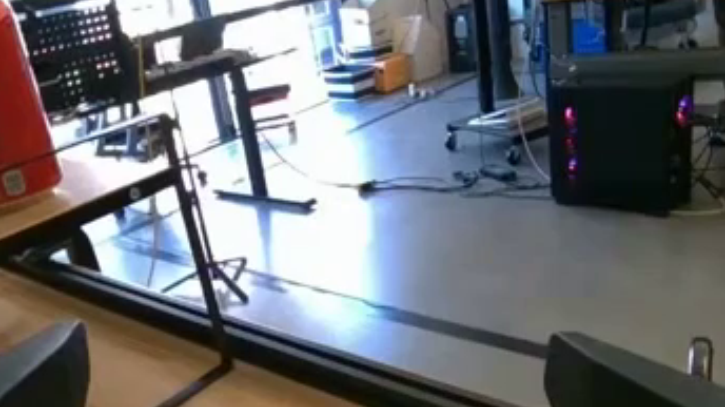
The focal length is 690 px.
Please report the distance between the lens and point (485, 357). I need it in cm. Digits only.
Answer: 207
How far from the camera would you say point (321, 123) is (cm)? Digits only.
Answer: 525
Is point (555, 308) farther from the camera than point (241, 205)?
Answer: no
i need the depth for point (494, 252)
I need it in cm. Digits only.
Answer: 279
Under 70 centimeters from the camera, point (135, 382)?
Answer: yes
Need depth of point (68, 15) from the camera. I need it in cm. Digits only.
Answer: 231
